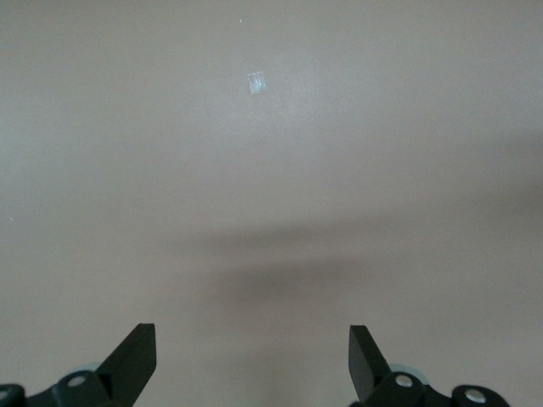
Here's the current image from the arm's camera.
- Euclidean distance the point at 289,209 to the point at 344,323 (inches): 8.7
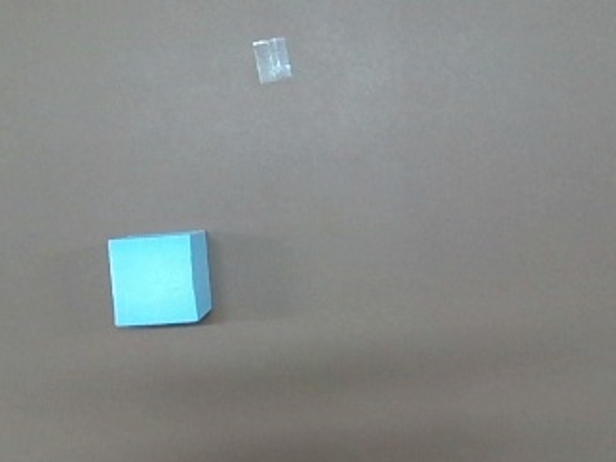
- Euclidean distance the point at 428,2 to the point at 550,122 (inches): 4.9
